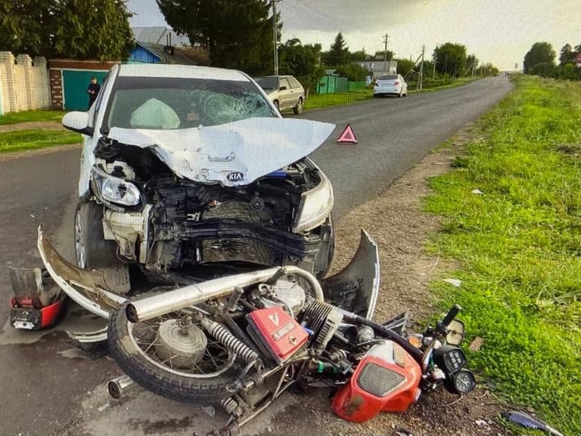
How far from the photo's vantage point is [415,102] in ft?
98.6

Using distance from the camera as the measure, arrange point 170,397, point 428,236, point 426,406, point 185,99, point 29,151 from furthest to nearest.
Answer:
point 29,151, point 428,236, point 185,99, point 426,406, point 170,397

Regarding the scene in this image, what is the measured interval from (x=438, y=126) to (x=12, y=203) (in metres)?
14.7

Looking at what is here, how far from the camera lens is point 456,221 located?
644 cm

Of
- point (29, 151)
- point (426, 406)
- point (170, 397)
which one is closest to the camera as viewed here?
point (170, 397)

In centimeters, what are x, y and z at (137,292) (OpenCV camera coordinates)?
(-120, 59, 388)

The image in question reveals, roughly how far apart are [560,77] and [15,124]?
256ft

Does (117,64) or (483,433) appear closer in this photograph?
(483,433)

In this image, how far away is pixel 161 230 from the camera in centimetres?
337

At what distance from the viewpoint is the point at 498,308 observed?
405cm

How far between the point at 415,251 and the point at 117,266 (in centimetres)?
316

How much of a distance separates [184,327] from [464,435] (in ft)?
5.27

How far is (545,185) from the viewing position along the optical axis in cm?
824

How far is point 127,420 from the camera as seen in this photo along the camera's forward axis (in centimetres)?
267

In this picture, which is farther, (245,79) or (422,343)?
(245,79)

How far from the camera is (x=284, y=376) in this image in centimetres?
258

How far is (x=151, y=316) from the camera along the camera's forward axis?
8.14 feet

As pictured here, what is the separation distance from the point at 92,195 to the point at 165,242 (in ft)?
2.54

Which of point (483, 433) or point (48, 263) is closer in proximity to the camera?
point (483, 433)

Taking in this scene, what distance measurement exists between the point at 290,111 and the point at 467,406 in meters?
20.1

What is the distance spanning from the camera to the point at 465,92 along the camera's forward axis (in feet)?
145

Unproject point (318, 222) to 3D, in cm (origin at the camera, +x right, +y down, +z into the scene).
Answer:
(19, 3, 356)

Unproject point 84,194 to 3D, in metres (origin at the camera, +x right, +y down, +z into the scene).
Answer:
(-1.62, -0.18, 3.86)
